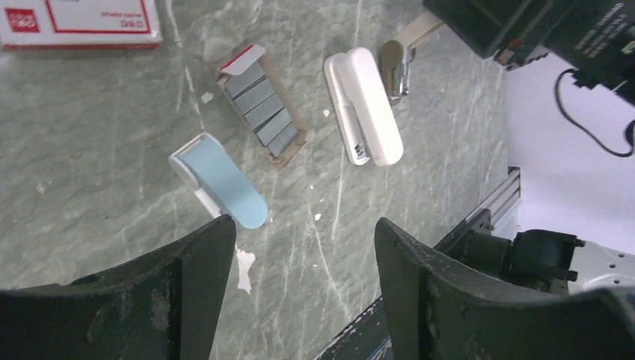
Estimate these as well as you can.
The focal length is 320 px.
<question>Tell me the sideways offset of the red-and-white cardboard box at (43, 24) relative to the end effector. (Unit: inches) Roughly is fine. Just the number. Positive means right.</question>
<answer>-5</answer>
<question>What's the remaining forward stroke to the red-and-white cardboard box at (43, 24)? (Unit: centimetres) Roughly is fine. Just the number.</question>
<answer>7</answer>
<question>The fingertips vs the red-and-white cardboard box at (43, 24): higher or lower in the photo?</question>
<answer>lower</answer>
